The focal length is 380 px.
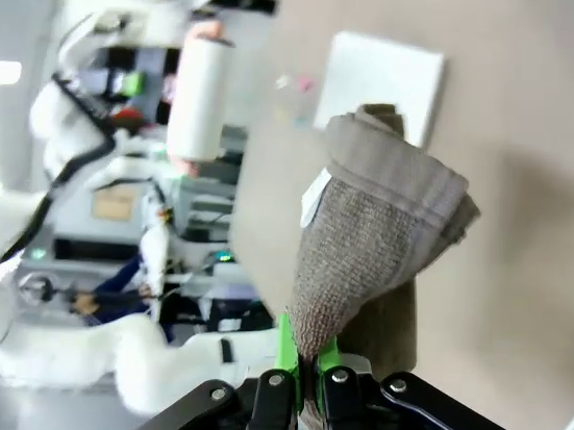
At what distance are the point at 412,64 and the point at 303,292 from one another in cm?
33.4

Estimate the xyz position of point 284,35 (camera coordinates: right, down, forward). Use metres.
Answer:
(-0.005, -0.347, 0.685)

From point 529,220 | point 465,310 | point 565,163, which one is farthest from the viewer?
point 465,310

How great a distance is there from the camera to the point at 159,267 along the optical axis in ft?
6.788

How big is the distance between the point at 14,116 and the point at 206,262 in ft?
10.322

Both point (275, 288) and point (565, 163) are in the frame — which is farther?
point (275, 288)

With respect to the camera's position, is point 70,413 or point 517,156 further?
point 70,413

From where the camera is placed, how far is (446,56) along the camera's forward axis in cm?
33.6

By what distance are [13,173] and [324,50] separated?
4506 millimetres

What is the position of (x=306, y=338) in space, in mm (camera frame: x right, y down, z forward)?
(6, 39, 115)

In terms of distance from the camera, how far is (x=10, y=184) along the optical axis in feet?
11.949

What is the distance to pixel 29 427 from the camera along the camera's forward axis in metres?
2.497

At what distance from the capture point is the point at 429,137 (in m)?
0.355

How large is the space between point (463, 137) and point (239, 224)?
0.569 metres

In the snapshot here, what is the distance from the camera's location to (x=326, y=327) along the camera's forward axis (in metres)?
0.114

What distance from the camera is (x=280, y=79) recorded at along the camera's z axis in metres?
0.680

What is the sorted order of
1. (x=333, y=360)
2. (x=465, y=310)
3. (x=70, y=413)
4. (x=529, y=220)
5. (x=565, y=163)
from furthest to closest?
(x=70, y=413), (x=465, y=310), (x=529, y=220), (x=565, y=163), (x=333, y=360)

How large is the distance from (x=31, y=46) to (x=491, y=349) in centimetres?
501.7

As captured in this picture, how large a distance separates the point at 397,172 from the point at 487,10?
299 millimetres

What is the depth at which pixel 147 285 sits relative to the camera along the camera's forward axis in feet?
7.256

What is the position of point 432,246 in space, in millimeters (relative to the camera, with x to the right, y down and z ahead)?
(43, 9, 107)

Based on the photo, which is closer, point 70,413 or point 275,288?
point 275,288

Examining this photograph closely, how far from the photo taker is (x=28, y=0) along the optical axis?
9.640ft
